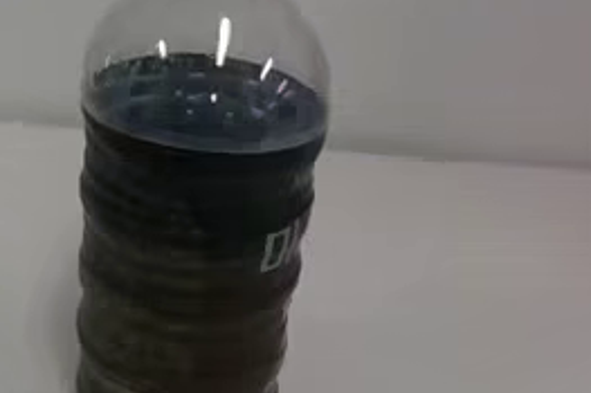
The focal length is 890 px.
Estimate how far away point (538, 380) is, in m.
0.352
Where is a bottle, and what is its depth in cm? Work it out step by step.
Pixel: (207, 115)
Edges: (87, 154), (313, 160)
Size in pixels = sqrt((313 - 87)^2 + (160 - 154)^2) = 226 px
Actual size ≈ 5.5 cm
Distance = focal length * actual size / size in pixels = 890 * 5.5 / 226 = 21.7 cm
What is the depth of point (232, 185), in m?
0.206
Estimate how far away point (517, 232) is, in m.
0.455
